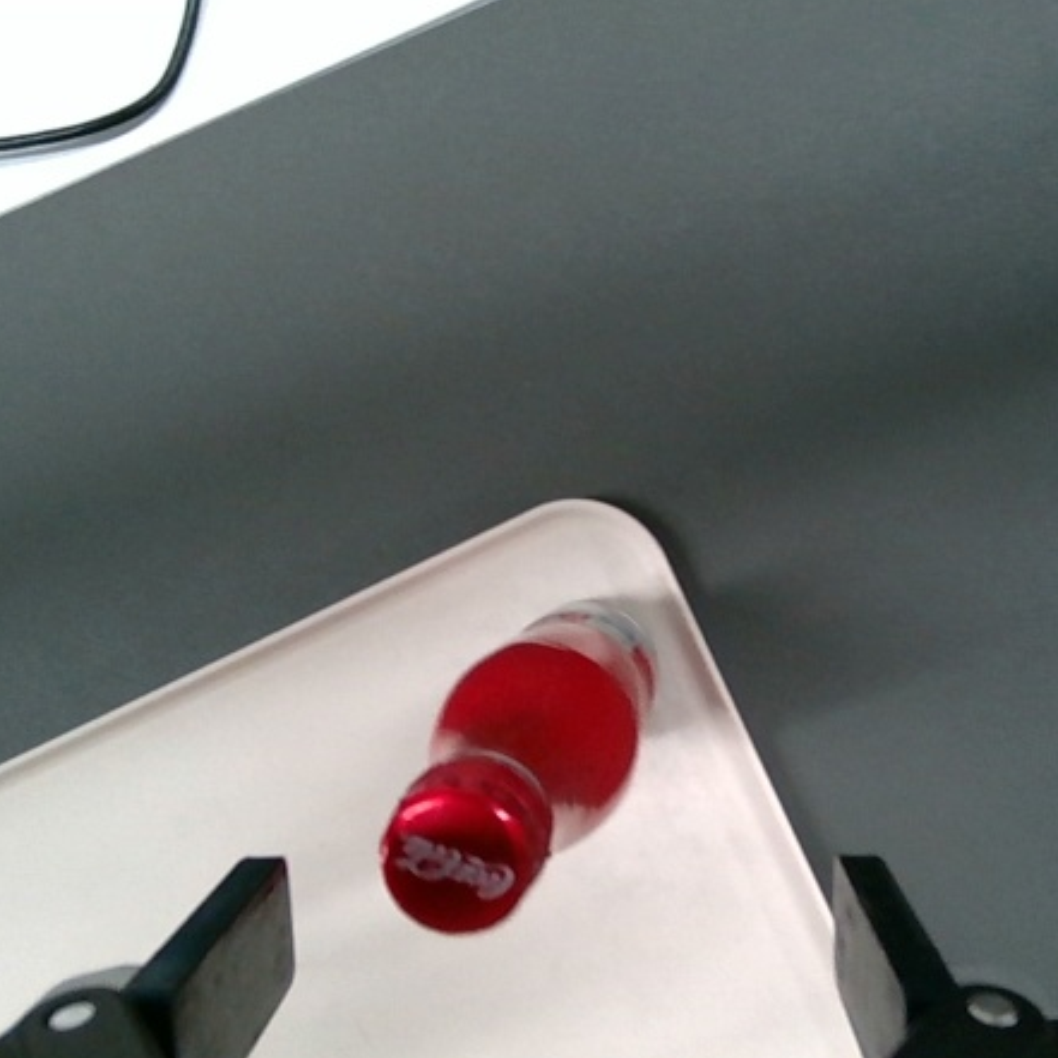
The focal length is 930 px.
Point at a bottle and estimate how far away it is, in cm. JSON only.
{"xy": [459, 857], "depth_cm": 16.0}
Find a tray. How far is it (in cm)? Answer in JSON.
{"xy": [656, 989], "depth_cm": 33.7}
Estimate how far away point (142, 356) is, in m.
0.34
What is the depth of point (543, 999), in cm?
34.0
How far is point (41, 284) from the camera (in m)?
0.34
